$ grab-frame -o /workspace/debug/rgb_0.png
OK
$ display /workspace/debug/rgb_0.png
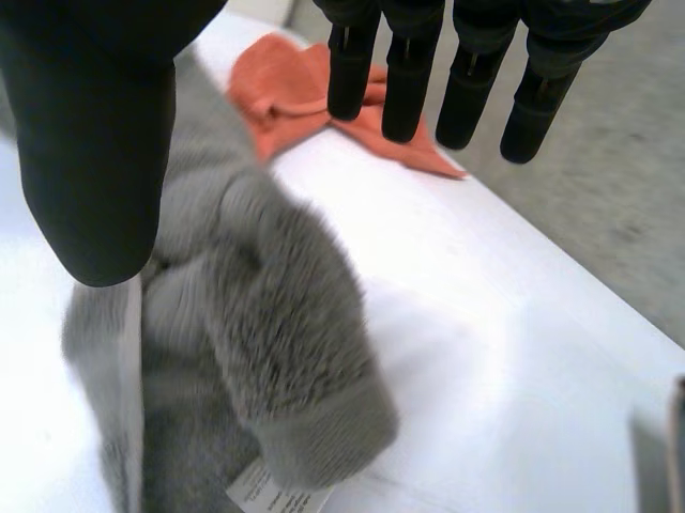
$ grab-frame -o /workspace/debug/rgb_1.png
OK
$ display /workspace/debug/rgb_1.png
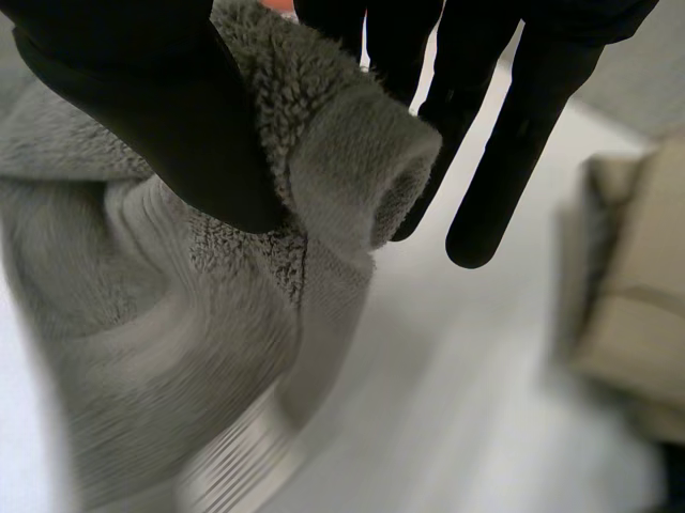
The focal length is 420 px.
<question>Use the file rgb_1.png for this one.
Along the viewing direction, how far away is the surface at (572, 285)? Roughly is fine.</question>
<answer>301mm</answer>
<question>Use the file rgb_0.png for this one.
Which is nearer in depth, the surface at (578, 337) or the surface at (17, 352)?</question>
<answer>the surface at (17, 352)</answer>
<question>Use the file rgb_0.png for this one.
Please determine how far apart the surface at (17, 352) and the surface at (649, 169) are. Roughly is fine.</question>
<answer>650mm</answer>
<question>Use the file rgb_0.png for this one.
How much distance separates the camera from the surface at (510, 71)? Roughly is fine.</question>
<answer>617mm</answer>
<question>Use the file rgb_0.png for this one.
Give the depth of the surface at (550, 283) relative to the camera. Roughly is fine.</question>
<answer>484mm</answer>
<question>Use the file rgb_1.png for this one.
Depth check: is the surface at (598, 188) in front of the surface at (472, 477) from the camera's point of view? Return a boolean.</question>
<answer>false</answer>
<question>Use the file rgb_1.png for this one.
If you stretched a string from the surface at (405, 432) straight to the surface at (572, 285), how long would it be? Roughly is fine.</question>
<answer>165mm</answer>
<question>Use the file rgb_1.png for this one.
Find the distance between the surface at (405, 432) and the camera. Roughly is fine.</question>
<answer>236mm</answer>
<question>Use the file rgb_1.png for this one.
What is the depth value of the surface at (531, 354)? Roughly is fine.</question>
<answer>269mm</answer>
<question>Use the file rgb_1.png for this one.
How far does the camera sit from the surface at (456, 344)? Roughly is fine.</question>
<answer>266mm</answer>
